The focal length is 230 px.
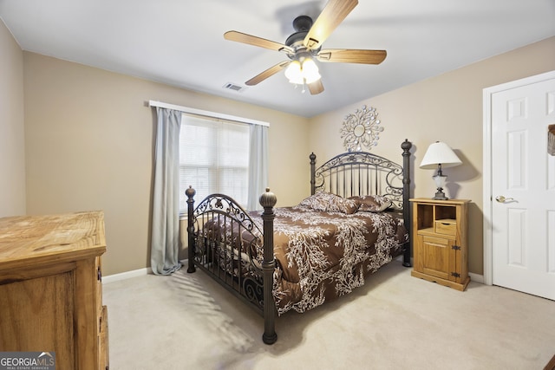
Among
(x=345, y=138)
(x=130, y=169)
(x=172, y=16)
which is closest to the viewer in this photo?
(x=172, y=16)

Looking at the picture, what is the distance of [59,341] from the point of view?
0.64 m

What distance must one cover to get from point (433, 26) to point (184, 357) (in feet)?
10.5

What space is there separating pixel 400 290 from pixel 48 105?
4.09m

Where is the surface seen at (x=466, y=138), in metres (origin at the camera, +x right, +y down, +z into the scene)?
(2.21, -0.55, 2.64)

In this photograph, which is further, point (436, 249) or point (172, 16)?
point (436, 249)

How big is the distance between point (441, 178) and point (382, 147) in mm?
990

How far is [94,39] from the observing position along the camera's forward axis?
2.04m

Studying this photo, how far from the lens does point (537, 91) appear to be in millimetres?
2207

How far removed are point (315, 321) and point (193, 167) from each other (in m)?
2.44

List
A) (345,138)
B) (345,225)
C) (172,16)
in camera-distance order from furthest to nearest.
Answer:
(345,138), (345,225), (172,16)

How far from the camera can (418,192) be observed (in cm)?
304

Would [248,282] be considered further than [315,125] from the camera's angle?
No

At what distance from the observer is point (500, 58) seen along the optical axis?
2.40m

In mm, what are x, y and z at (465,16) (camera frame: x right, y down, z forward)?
(1518, -1360, 1826)

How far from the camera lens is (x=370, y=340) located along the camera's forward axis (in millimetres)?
1643

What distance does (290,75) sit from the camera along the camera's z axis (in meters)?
1.91

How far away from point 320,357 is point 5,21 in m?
3.47

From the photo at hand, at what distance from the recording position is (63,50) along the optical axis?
2207mm

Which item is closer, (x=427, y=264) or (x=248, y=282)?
(x=248, y=282)

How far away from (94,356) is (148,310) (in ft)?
5.30

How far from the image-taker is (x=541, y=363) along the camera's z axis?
1416 millimetres

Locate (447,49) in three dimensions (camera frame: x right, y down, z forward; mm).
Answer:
(1731, -1374, 2295)
